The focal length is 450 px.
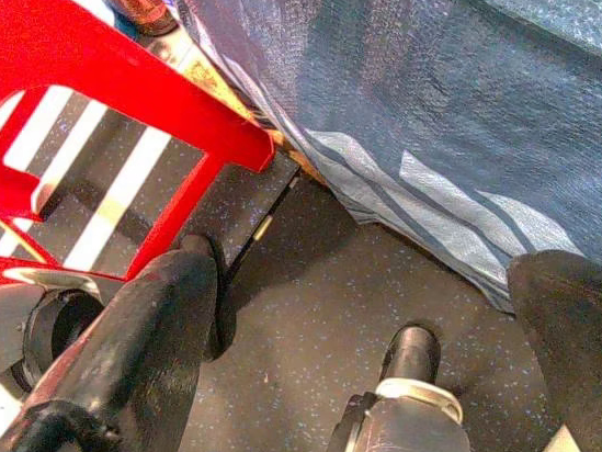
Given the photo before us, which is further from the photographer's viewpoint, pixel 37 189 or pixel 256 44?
pixel 37 189

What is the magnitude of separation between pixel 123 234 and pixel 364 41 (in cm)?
61.1

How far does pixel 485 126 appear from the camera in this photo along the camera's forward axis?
0.194 metres

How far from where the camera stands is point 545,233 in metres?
0.247

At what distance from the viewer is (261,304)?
0.662m

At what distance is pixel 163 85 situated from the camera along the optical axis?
17.27 inches

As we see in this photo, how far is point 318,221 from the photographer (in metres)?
0.645

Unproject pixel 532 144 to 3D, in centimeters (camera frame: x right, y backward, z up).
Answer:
(9.8, -18.7, 3.4)

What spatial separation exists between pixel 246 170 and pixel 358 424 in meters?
0.477

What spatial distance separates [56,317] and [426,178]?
0.944 ft

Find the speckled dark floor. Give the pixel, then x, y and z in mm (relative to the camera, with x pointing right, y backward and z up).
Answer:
[314,303], at (19, -643, -112)

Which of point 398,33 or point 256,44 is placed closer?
point 398,33

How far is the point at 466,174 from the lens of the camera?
24.1 centimetres

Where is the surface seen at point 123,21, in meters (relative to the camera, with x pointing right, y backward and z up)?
(-0.324, -0.814, 0.373)

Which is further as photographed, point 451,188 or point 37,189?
point 37,189

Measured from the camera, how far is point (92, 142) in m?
0.735

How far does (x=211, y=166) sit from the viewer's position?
573 mm

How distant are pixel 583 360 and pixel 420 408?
0.203m
